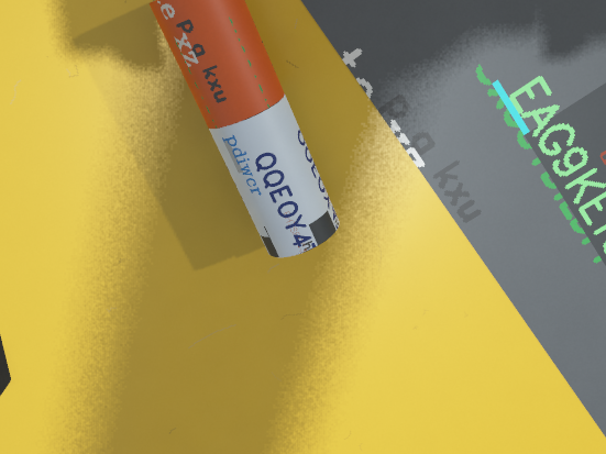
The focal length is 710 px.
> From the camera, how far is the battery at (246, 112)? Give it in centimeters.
16.9 centimeters
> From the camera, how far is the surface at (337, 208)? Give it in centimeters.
20.0 centimeters
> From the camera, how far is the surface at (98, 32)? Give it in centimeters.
18.3 centimeters
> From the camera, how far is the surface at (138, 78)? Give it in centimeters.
18.8 centimeters
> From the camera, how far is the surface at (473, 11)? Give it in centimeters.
17.8 centimeters
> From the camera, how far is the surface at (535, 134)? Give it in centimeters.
19.0 centimeters
